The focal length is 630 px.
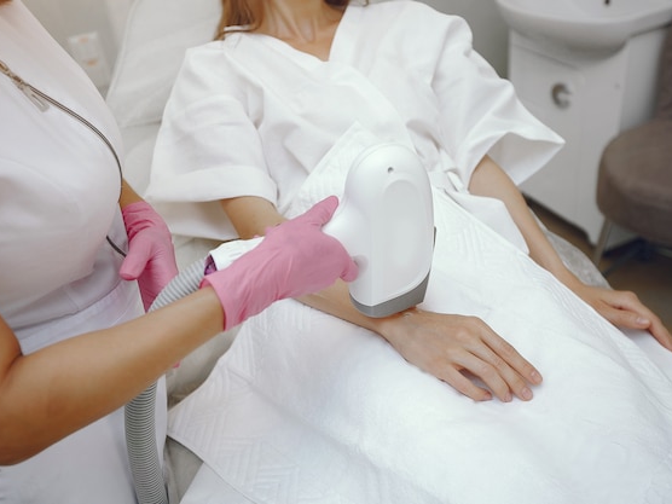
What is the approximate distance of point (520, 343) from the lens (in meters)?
0.85

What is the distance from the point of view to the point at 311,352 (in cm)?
90

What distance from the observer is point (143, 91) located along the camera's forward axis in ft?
4.98

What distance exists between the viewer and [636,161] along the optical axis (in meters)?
1.73

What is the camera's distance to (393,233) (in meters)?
0.74

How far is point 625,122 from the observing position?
1948 millimetres

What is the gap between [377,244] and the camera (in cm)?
73

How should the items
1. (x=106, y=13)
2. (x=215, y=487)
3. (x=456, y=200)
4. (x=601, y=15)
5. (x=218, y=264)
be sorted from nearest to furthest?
(x=218, y=264) → (x=215, y=487) → (x=456, y=200) → (x=106, y=13) → (x=601, y=15)

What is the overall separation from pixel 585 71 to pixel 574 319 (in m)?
1.34

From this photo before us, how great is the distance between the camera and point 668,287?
207 cm

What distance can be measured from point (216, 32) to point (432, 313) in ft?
2.80

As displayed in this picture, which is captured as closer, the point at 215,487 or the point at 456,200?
the point at 215,487

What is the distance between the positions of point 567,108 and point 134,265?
1684 mm

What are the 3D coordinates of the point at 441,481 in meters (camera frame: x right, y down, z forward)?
(0.12, 0.26, 0.70)

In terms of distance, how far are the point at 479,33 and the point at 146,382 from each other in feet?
6.52

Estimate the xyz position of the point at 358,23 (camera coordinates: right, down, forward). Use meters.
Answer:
(0.05, -0.48, 1.33)

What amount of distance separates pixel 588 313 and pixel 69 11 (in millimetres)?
1407

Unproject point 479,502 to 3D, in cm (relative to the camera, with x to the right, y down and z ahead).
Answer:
(15, 27, 68)

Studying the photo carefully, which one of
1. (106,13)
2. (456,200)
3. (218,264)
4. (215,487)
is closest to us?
(218,264)

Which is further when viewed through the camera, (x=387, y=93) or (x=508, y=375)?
(x=387, y=93)

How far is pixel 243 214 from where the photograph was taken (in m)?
1.12

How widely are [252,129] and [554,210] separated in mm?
1480

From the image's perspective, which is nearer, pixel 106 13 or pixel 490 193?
pixel 490 193
